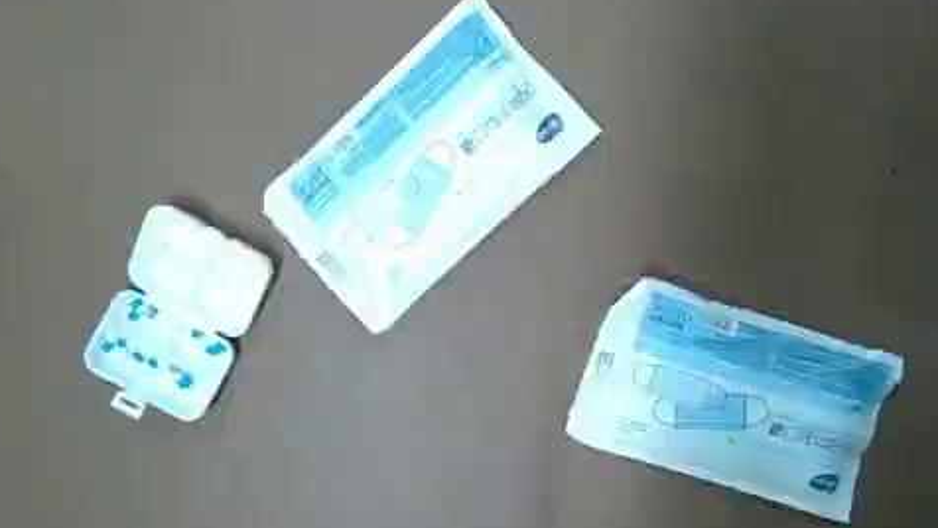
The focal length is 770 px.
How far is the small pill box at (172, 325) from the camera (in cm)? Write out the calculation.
Real span ~ 17.4 cm
Edges: (131, 417), (216, 230)
Apparent span = sqrt((216 - 131)**2 + (417 - 230)**2) = 205 px
Distance = focal length * real span / apparent span = 770 * 17.4 / 205 = 65.4 cm
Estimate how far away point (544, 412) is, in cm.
63.7
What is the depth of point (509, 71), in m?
0.599
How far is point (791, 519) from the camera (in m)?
0.640
